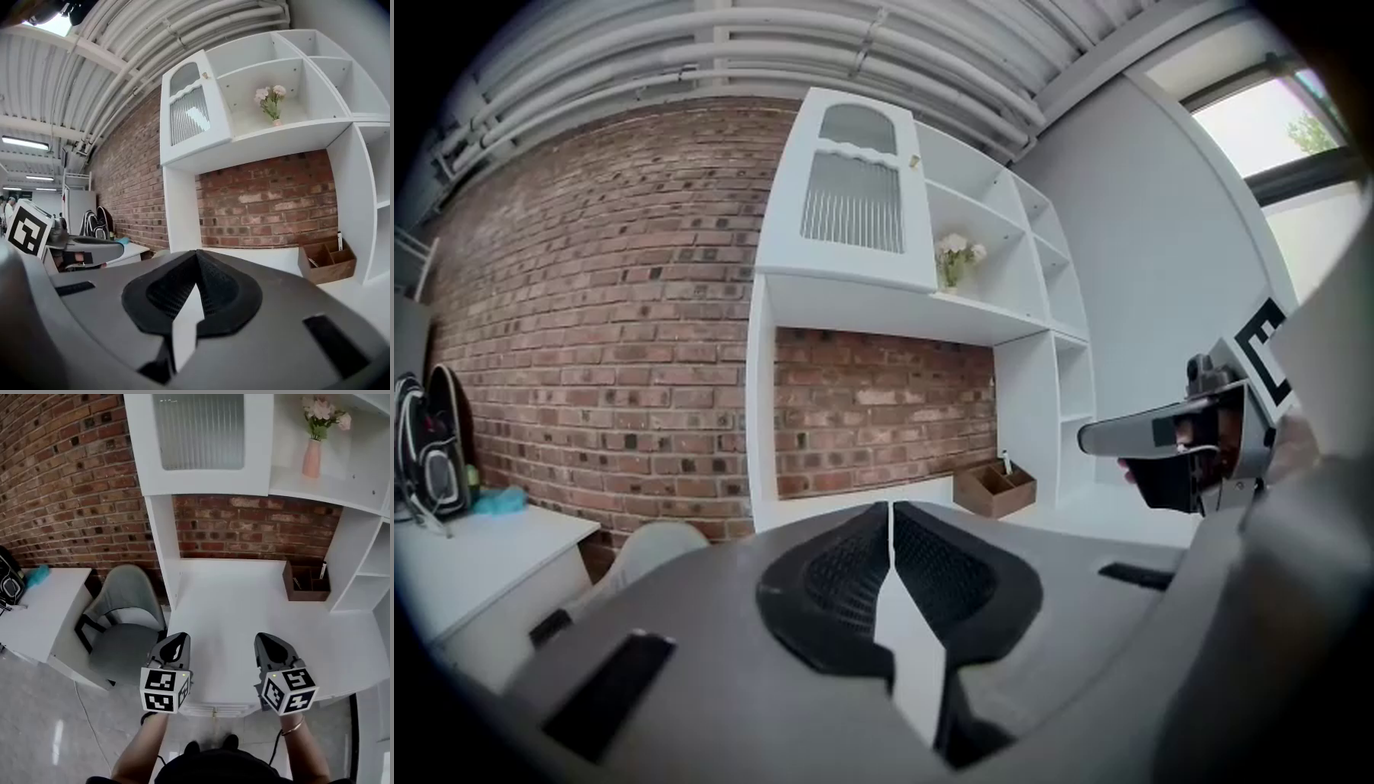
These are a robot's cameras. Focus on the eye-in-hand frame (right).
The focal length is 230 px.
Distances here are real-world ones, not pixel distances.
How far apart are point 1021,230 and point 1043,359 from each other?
0.410m

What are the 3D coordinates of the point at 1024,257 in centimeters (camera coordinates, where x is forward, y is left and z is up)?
(60.1, -42.8, 40.9)

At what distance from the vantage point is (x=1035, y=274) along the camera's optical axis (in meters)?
0.577

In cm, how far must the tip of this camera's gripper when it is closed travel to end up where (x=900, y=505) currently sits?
1.0

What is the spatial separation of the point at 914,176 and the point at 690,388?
2.417 feet

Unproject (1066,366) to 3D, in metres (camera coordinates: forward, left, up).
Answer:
(0.738, -0.677, 0.085)

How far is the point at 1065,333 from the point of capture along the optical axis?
595mm

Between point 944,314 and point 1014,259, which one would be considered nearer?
point 944,314

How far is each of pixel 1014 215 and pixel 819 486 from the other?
3.443 feet

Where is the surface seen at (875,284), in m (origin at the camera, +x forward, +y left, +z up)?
(0.361, 0.018, 0.174)

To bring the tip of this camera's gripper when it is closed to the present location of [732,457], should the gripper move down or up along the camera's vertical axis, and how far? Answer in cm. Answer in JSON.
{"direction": "down", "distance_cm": 12.2}

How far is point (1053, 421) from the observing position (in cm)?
55.9

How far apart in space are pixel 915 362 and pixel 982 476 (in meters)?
0.415

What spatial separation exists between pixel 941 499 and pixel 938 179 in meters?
1.112

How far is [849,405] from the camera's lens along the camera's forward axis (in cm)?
64.7

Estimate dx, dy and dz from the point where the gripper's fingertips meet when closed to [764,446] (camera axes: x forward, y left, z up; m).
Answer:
(0.232, 0.205, -0.038)

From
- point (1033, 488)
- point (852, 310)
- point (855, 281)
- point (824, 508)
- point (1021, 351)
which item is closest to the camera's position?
point (855, 281)

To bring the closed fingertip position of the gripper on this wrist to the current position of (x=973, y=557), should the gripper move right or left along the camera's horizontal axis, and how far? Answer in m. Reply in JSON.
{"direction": "right", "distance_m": 0.018}

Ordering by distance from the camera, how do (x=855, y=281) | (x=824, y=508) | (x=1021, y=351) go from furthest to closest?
(x=1021, y=351) > (x=824, y=508) > (x=855, y=281)

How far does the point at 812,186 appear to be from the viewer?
12.78 inches

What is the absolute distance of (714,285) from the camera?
525mm

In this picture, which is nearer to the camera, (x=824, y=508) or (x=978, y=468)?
(x=824, y=508)

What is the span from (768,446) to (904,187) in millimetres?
589

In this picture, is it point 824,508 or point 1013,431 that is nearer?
point 824,508

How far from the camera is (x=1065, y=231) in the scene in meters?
0.909

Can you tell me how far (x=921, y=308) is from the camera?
463mm

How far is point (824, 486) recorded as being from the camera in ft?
1.983
